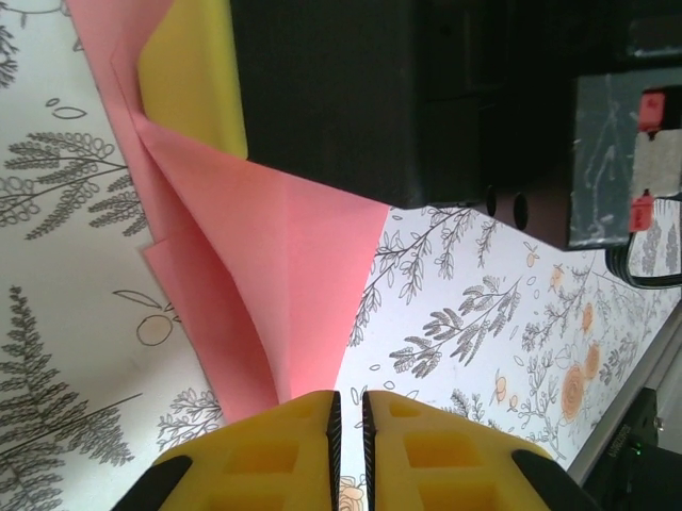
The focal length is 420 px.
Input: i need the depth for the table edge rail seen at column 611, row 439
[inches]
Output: 14.0 inches.
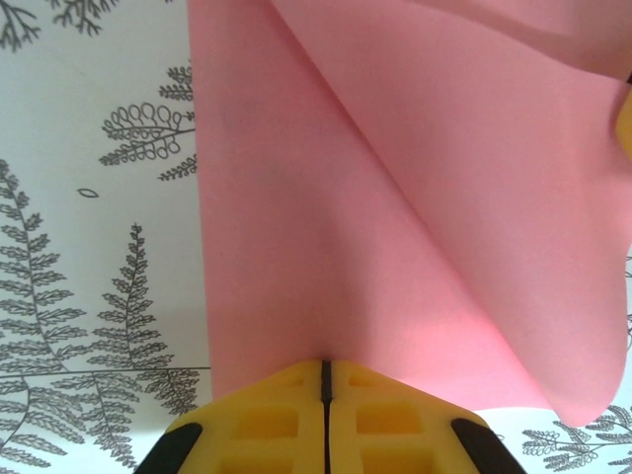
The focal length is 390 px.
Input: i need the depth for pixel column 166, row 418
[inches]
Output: 3.5 inches.
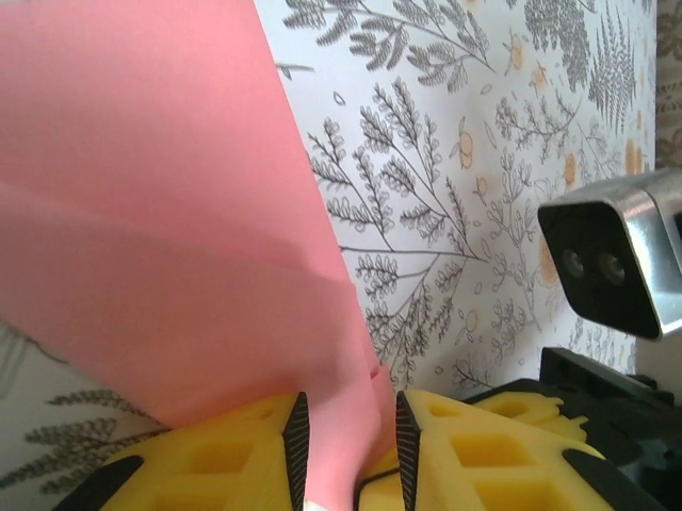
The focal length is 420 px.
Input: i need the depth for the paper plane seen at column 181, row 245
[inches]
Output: 3.1 inches.
